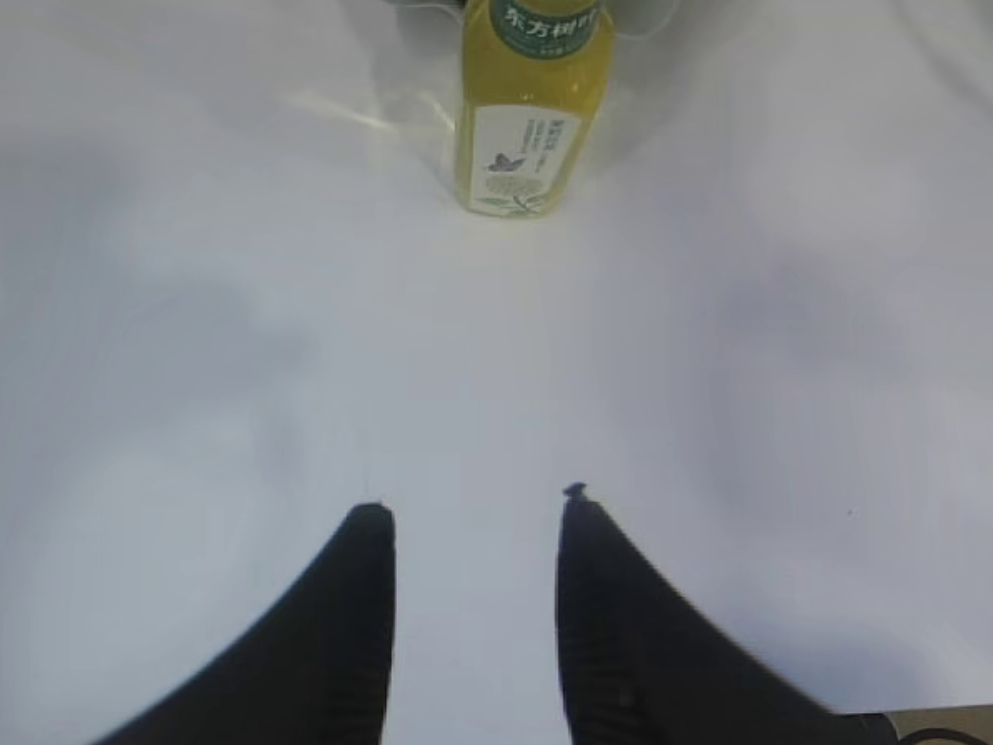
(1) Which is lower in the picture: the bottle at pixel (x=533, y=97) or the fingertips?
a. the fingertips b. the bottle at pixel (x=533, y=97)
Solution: a
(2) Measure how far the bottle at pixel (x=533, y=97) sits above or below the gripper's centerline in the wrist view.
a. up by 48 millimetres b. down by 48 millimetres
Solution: a
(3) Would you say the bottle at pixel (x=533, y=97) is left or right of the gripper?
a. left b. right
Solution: b
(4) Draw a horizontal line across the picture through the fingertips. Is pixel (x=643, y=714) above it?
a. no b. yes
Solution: a
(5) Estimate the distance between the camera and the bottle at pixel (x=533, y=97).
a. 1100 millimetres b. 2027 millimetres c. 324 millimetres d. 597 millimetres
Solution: c
